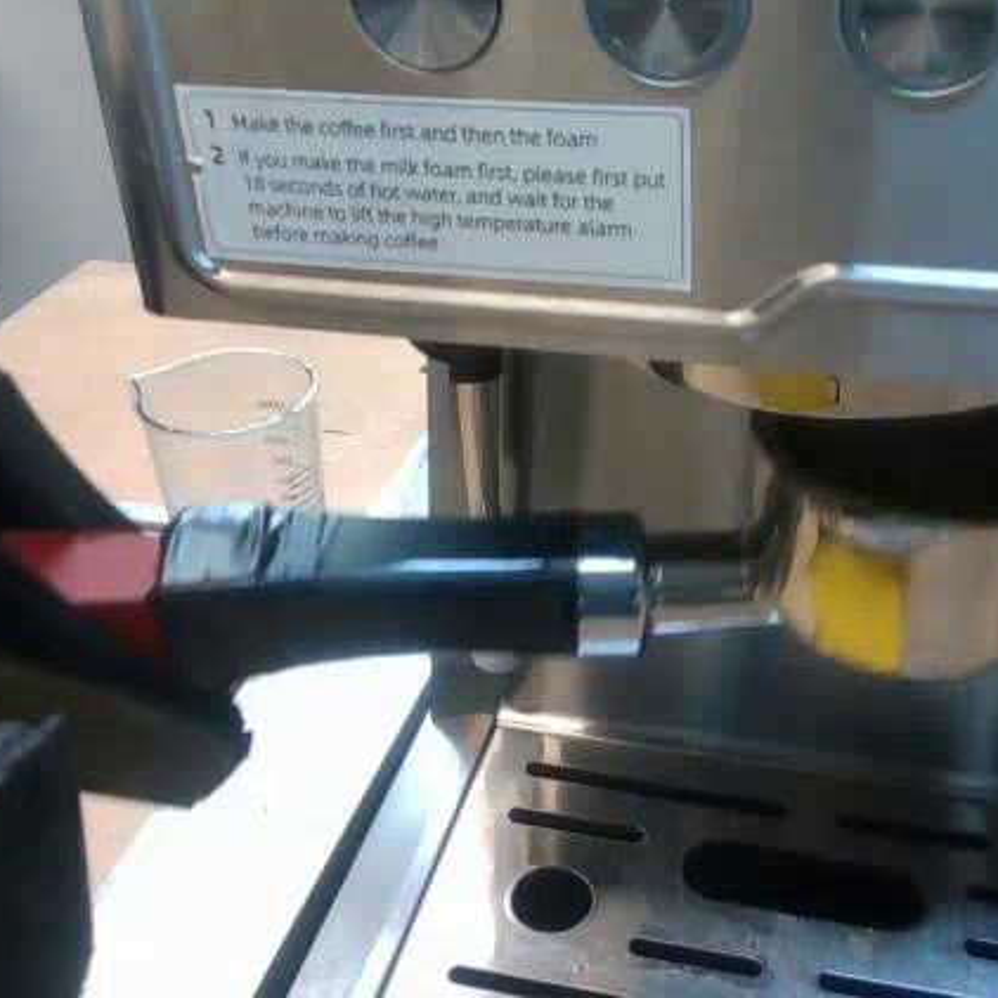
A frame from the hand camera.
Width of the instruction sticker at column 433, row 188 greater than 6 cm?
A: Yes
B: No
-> B
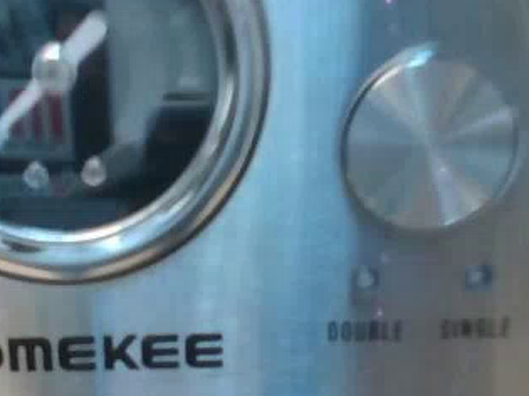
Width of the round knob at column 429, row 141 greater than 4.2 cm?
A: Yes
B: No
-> B
